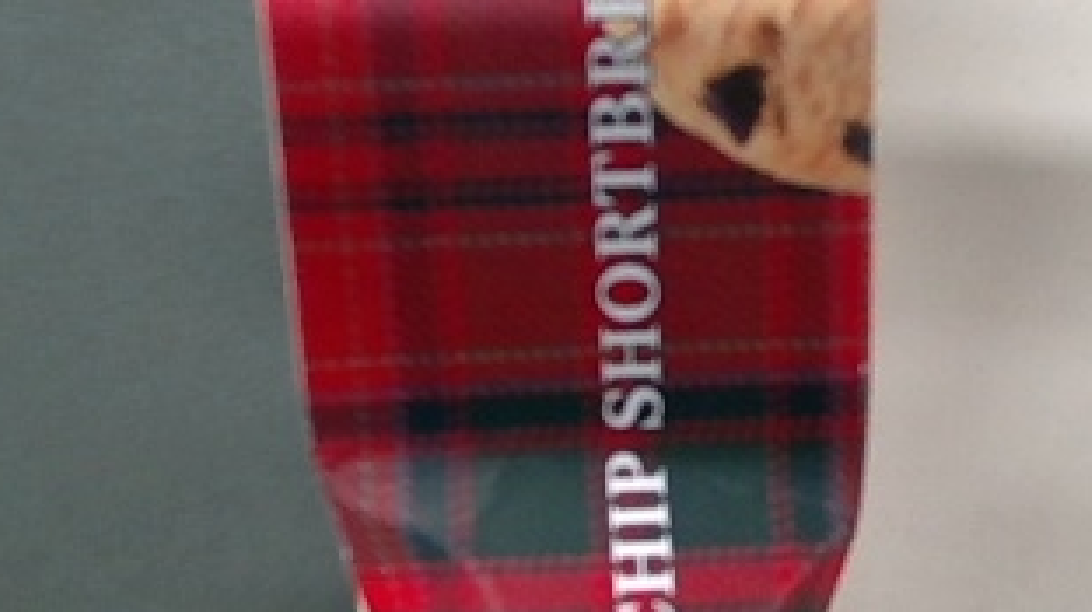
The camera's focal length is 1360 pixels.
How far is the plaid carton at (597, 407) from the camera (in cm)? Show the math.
Physical size: about 3.6 cm
Edges: (309, 407), (866, 407)
Apparent size = 866 - 309 = 557 px
Depth = focal length * physical size / apparent size = 1360 * 3.6 / 557 = 8.8 cm
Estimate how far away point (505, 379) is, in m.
0.087
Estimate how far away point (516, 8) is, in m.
0.083
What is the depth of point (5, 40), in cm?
22.3
